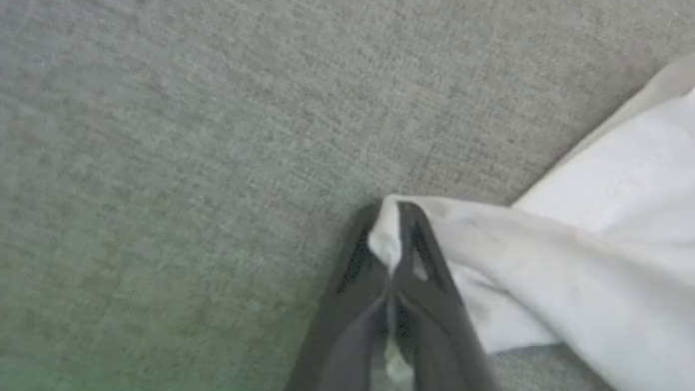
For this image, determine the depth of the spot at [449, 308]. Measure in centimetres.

7

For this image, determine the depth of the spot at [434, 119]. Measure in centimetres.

10

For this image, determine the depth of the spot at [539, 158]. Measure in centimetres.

11

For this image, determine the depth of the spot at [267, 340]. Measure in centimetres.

9

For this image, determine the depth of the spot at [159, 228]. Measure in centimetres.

9

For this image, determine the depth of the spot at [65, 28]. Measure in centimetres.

8

